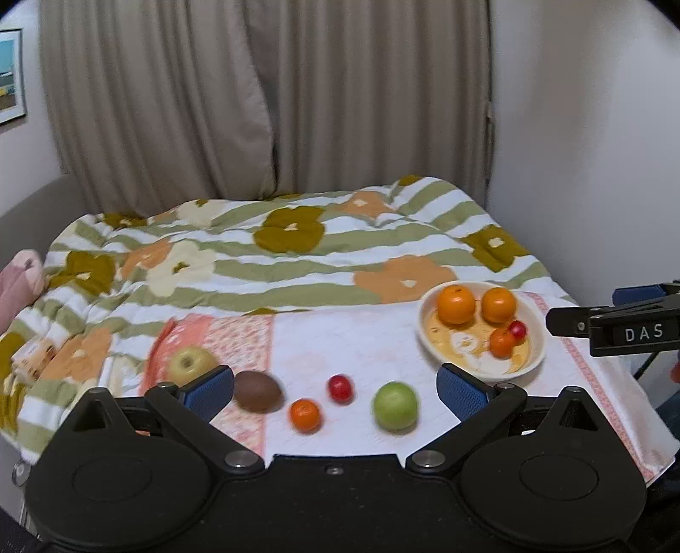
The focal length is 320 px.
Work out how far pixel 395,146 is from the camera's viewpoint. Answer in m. 1.335 metres
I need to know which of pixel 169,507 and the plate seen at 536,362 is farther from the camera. the plate seen at 536,362
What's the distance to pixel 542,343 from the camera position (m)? 0.368 metres
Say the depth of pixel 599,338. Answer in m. 0.110 metres
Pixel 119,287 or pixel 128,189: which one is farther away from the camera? pixel 128,189
